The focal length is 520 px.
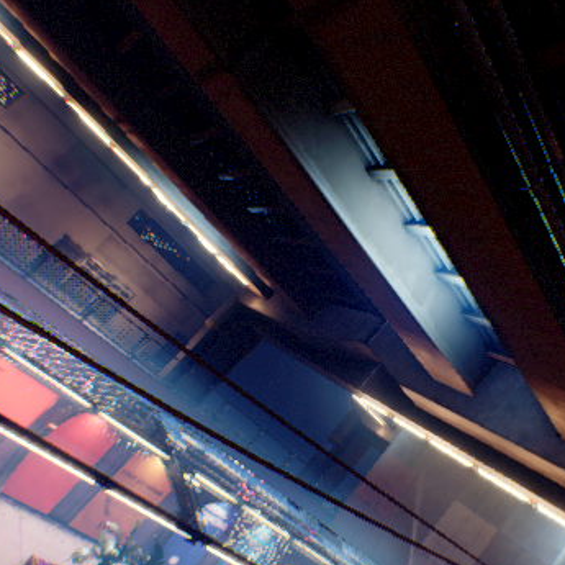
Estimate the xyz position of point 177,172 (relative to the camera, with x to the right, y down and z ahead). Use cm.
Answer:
(-385, -415, 2241)

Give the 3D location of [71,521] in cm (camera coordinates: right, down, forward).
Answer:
(-883, 1033, 2319)

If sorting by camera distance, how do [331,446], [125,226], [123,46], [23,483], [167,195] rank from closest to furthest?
[123,46], [23,483], [167,195], [331,446], [125,226]

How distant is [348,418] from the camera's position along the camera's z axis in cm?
4106

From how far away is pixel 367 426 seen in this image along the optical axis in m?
38.1

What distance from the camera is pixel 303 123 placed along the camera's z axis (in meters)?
12.1

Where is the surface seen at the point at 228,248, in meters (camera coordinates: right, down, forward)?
(-2.60, -1.67, 29.33)

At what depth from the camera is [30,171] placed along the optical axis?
132 feet

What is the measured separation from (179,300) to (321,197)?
34.1m

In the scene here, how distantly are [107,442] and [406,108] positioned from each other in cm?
2035

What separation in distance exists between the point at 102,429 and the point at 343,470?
74.5 ft

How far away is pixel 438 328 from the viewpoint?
14632mm

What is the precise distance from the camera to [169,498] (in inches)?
981

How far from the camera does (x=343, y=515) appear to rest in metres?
28.8

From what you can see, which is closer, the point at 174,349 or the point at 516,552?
the point at 516,552

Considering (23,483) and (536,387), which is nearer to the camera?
(536,387)

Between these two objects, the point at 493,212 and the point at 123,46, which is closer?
the point at 493,212

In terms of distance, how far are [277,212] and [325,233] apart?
726cm

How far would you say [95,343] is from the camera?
22760 mm

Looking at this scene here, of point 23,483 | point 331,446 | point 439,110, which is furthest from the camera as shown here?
point 331,446

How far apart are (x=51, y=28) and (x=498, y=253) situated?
58.4ft

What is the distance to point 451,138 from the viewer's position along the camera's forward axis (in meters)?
7.42

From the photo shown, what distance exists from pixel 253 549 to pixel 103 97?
21947 millimetres
